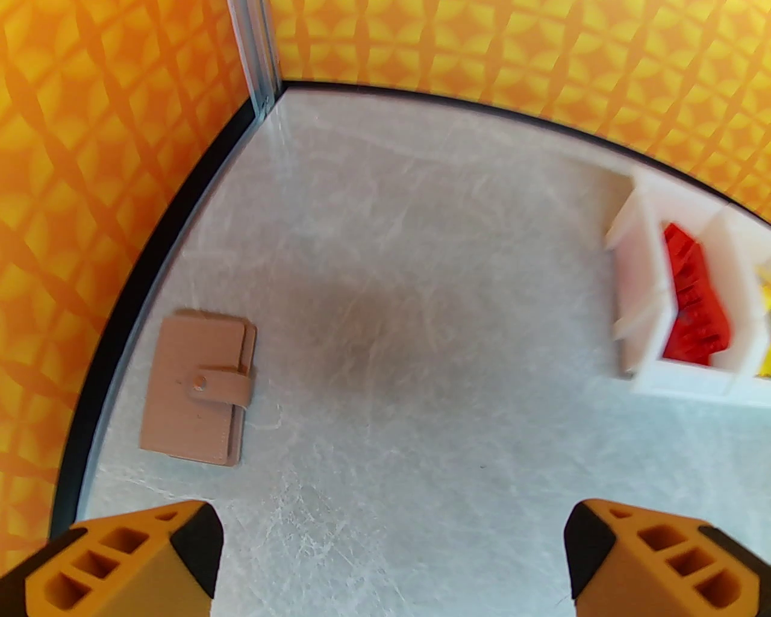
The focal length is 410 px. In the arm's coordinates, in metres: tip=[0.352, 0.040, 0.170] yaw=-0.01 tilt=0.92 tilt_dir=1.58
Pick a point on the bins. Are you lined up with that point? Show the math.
Bins: pixel (681, 380)
Spot straight below the gripper: (371, 505)
Offset right in the picture ≈ 0.228 m
Offset up in the picture ≈ 0.058 m
Picture right, in the arm's axes = (cos(yaw), sin(yaw)) = (cos(-0.01), sin(-0.01)) = (1.000, -0.010)
Picture up, in the arm's axes = (-sin(yaw), cos(yaw)) = (0.010, 1.000)
Move = offset right × picture right + offset up × picture up = 0.228 × (1.000, -0.010) + 0.058 × (0.010, 1.000) = (0.229, 0.056) m
Goal = tip + move = (0.352, 0.040) + (0.229, 0.056) = (0.581, 0.096) m
Distance to move = √(0.229² + 0.056²) = 0.236 m
Lined up (within 0.02 m)? 0.236 ≥ 0.02, so no
